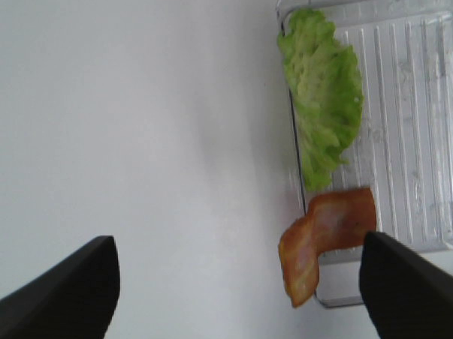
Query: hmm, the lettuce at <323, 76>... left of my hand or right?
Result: Right, judging by the image.
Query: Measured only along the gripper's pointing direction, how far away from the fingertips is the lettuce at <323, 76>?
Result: Estimated 6.2 in.
